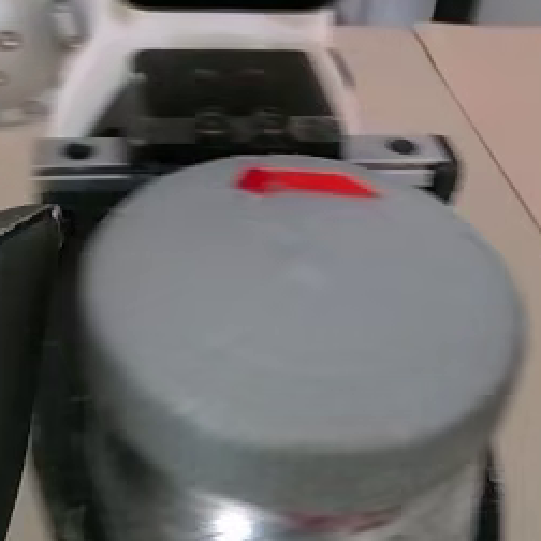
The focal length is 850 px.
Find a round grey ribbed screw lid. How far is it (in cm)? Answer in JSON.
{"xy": [303, 348], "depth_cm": 8.3}
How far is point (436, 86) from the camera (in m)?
0.619
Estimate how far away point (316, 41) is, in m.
0.167
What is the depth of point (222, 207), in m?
0.104
